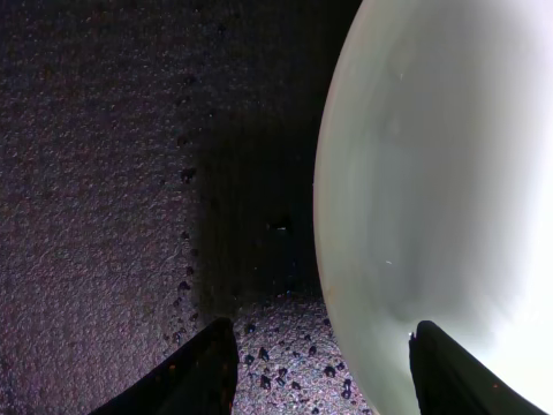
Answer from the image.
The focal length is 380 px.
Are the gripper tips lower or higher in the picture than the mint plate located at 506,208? lower
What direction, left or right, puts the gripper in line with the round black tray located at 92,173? left
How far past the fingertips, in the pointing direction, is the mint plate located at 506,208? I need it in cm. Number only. 2
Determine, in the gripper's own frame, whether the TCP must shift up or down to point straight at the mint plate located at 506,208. up
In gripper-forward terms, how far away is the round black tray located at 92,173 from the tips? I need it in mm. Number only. 22
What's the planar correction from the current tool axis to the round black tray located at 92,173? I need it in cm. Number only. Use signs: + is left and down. (6, -4)
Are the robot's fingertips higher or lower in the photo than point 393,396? higher
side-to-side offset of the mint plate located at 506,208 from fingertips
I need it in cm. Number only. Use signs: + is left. -5
